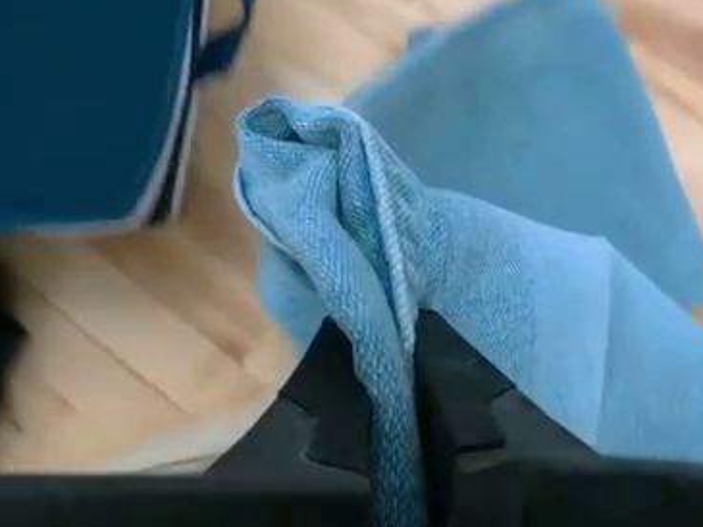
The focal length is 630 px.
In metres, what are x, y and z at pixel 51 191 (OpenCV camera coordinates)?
(-0.201, -0.048, 0.399)

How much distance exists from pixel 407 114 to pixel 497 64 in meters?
0.065

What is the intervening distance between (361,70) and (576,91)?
0.433 ft

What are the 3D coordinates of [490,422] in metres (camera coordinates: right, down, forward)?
(0.015, 0.017, 0.070)

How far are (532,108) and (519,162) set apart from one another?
3.5 centimetres

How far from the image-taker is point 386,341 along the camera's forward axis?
89mm

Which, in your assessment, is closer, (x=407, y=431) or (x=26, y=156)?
(x=407, y=431)

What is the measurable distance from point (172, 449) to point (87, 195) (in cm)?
17.3

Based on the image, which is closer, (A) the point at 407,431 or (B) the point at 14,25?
(A) the point at 407,431

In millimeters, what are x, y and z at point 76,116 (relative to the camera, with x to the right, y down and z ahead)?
(-187, -100, 404)

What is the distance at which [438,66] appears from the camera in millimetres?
376

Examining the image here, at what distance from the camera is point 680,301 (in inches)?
14.64

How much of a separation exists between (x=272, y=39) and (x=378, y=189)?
1.101 ft

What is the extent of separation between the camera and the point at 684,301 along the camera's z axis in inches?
14.65

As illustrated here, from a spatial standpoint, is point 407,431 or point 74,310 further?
point 74,310

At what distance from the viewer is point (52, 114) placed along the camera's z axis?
405 millimetres

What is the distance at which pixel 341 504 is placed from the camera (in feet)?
0.116

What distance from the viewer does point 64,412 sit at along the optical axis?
1.271 ft

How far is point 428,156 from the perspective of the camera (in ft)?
1.213

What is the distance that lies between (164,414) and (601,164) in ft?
1.000

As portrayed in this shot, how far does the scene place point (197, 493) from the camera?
1.35 inches
